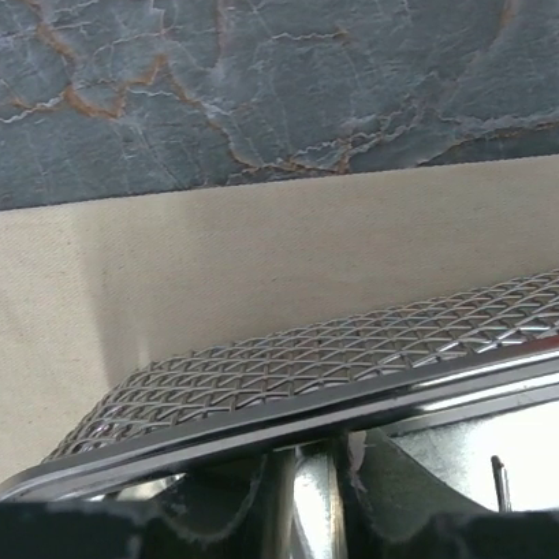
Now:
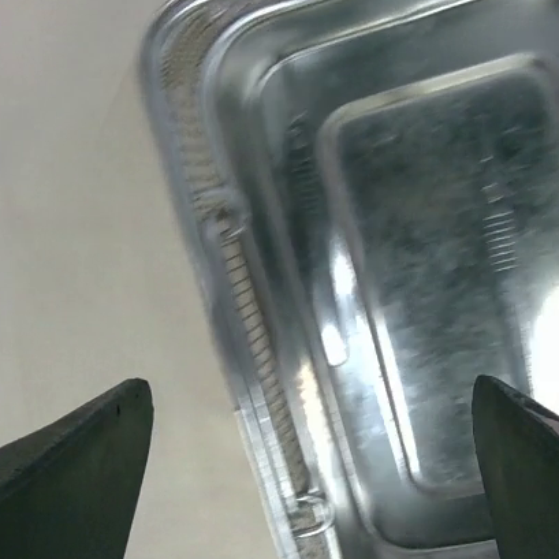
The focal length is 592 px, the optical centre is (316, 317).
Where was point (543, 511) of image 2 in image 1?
on the gripper
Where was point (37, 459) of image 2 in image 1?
on the gripper
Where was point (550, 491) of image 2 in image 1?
on the gripper
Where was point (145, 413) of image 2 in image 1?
on the gripper
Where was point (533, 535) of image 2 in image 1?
on the gripper
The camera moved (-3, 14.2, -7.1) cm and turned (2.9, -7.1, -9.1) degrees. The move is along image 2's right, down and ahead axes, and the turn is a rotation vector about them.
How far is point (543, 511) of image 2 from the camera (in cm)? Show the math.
Match in image 1: it moves with the camera, so can't triangulate
Estimated depth ≈ 10.0 cm
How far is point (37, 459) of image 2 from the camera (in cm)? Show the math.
Match in image 1: it moves with the camera, so can't triangulate
Estimated depth ≈ 9.2 cm
